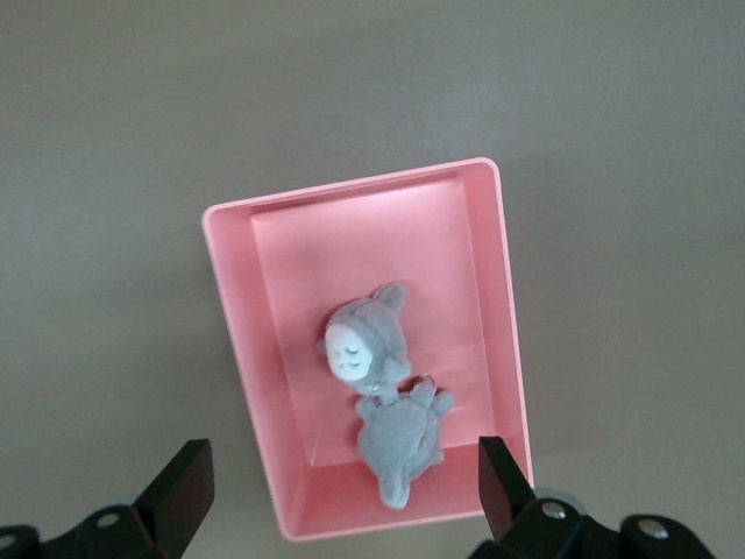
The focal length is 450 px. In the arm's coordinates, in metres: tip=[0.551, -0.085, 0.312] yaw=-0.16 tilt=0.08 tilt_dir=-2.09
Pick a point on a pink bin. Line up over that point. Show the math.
Pink bin: at (309, 250)
Going straight down, the gripper lands at: (370, 279)
Offset right in the image ≈ -0.064 m
Offset up in the image ≈ 0.030 m
Image right, in the arm's axes = (cos(yaw), sin(yaw)) = (cos(-0.16), sin(-0.16)) = (0.987, -0.159)
Image up, in the arm's axes = (-sin(yaw), cos(yaw)) = (0.159, 0.987)
Move = offset right · image right + offset up · image up = -0.064 · (0.987, -0.159) + 0.030 · (0.159, 0.987) = (-0.058, 0.040) m
Goal = tip + move = (0.551, -0.085) + (-0.058, 0.040) = (0.493, -0.045) m
Distance to move = √((-0.058)² + 0.040²) = 0.070 m
Lined up to begin with (within 0.02 m)? 0.070 ≥ 0.02, so no
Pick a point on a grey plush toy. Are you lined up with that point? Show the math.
Grey plush toy: at (378, 390)
Going straight down, the gripper lands at: (370, 279)
Offset right in the image ≈ 0.008 m
Offset up in the image ≈ -0.100 m
Image right, in the arm's axes = (cos(yaw), sin(yaw)) = (cos(-0.16), sin(-0.16)) = (0.987, -0.159)
Image up, in the arm's axes = (-sin(yaw), cos(yaw)) = (0.159, 0.987)
Move = offset right · image right + offset up · image up = 0.008 · (0.987, -0.159) + (-0.100) · (0.159, 0.987) = (-0.008, -0.100) m
Goal = tip + move = (0.551, -0.085) + (-0.008, -0.100) = (0.543, -0.185) m
Distance to move = √((-0.008)² + (-0.100)²) = 0.100 m
Lined up (within 0.02 m)? 0.100 ≥ 0.02, so no
